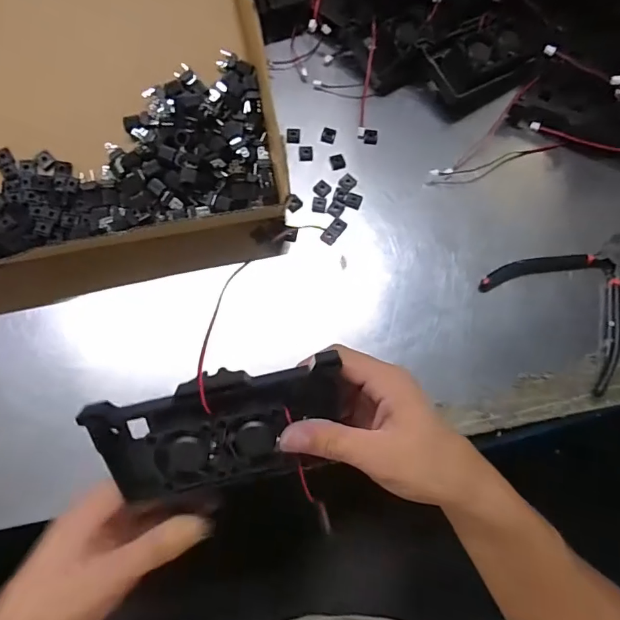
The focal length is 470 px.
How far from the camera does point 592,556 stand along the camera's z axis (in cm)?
101.1

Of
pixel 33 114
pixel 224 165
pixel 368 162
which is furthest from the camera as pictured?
pixel 33 114

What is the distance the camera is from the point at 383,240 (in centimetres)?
42.7

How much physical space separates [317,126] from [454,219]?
6.34 inches

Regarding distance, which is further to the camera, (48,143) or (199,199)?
(48,143)

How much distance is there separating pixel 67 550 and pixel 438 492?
0.226 m

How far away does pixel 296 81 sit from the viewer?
0.474 m

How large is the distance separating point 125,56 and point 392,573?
668 millimetres

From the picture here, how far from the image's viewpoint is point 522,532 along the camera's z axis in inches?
10.97

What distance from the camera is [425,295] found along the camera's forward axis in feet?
1.340

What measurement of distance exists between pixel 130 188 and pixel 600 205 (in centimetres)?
43.0

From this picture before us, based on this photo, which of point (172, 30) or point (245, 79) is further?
point (172, 30)

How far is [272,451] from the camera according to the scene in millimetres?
280

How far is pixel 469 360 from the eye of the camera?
39.2cm

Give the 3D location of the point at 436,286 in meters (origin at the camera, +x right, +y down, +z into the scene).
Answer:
(0.111, -0.020, 0.411)

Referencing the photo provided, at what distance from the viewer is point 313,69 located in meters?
0.479

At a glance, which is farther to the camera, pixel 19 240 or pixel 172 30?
pixel 172 30

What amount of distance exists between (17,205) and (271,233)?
21.6 cm

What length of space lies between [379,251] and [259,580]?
353mm

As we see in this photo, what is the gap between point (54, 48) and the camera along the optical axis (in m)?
0.551

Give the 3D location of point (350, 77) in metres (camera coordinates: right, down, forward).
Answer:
(0.041, -0.236, 0.474)

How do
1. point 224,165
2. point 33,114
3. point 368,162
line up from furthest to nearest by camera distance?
point 33,114 → point 368,162 → point 224,165

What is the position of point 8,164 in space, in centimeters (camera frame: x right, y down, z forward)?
(-25.7, -12.4, 39.9)
